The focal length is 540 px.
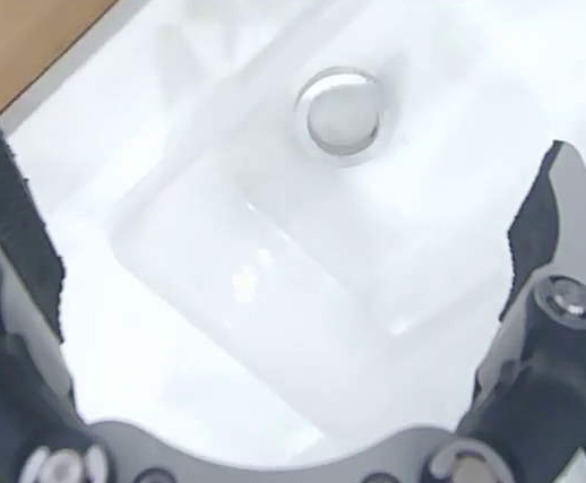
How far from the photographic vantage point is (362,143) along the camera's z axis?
0.281 metres

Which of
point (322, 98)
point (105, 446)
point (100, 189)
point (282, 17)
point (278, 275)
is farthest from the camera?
point (278, 275)

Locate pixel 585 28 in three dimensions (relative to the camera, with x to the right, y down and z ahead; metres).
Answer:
(0.144, -0.102, 0.252)

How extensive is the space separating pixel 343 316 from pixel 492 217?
105 mm

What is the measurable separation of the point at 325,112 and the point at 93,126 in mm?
126

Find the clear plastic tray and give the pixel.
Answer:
[580,25]

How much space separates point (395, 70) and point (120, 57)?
0.142 m

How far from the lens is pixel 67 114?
280 millimetres

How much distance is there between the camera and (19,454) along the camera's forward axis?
0.071 m

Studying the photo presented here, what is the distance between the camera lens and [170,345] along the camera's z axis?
1.174 ft

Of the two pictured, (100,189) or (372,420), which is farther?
(372,420)

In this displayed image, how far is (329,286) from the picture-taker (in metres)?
0.332

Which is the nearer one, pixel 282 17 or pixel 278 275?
pixel 282 17

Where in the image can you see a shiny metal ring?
(335, 120)

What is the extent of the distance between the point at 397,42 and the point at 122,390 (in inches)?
11.15

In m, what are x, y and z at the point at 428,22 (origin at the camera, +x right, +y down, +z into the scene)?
(0.067, -0.106, 0.252)

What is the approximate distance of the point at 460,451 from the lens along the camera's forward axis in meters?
0.070

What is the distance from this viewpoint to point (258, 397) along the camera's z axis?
0.378 m

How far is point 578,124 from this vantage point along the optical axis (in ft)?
0.910
